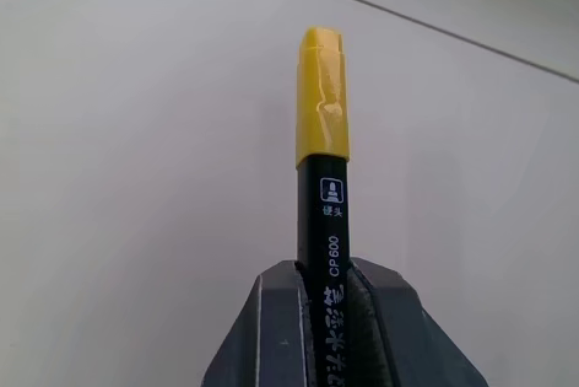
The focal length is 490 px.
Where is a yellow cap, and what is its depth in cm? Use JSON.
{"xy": [323, 91], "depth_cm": 10.2}
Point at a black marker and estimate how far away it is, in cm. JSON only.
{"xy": [333, 324], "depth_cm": 8.5}
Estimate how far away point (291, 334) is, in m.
0.068
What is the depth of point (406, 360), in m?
0.065
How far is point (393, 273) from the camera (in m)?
0.083
